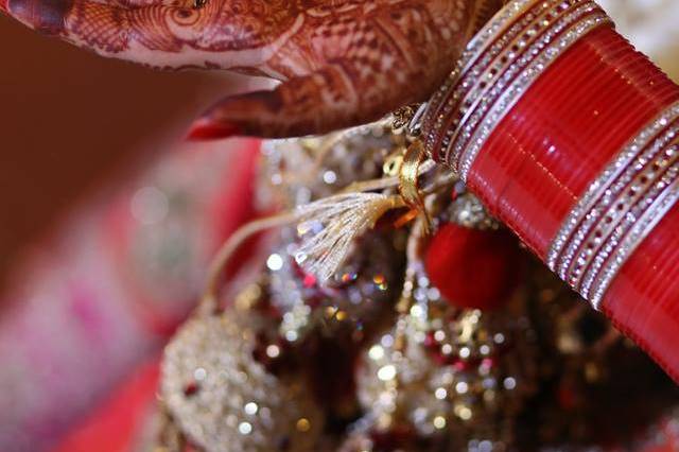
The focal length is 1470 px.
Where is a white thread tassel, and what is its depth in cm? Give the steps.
Location: (336, 228)
Endpoints: (297, 262), (379, 193)
Size in pixels = √((379 - 297)² + (262 - 193)²) = 107 px
Physical size ≈ 3.1 cm
Distance = focal length × physical size / size in pixels = 1470 × 3.1 / 107 = 42.6 cm
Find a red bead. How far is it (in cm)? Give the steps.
Location: (473, 265)
Endpoints: (427, 251), (517, 278)
Size in pixels = √((517 - 427)² + (278 - 251)²) = 94 px
Physical size ≈ 2.9 cm
Distance = focal length × physical size / size in pixels = 1470 × 2.9 / 94 = 45.4 cm
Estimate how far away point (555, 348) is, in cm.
52.5
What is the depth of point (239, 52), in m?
0.379
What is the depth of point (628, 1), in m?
0.516
